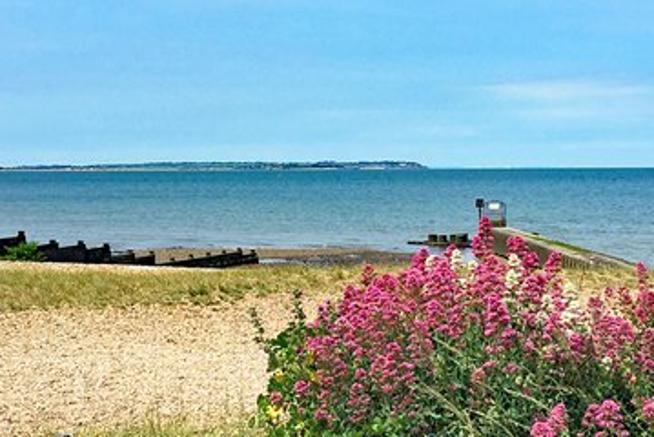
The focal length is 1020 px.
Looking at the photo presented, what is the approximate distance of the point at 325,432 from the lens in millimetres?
4865

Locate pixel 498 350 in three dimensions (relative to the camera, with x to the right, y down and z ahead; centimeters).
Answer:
(78, 60, 458)

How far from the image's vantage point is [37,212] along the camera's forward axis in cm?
7932

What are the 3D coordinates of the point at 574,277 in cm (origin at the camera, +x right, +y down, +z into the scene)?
(351, 84, 1431)

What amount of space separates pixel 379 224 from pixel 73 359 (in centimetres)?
4712

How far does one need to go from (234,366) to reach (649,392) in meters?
5.56

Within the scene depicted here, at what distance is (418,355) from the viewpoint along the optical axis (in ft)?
15.7

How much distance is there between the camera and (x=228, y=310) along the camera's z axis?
42.2ft

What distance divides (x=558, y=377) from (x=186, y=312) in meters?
8.54

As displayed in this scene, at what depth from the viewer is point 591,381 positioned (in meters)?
4.81

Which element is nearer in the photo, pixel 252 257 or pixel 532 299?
pixel 532 299

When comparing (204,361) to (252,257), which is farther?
(252,257)

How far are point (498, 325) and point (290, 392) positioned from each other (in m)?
1.25

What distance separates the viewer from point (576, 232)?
149ft

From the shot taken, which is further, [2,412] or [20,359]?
[20,359]

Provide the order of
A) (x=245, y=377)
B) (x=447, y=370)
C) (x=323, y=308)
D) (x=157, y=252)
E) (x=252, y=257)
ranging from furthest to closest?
1. (x=157, y=252)
2. (x=252, y=257)
3. (x=245, y=377)
4. (x=323, y=308)
5. (x=447, y=370)

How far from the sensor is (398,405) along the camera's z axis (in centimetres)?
466

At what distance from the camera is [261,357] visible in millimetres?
10361

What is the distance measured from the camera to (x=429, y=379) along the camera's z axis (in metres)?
4.76

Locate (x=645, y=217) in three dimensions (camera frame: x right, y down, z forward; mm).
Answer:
(18196, -41, 57743)

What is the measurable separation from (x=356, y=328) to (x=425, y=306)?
15.2 inches

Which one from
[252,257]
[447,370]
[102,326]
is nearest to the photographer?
[447,370]

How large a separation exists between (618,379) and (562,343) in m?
0.38
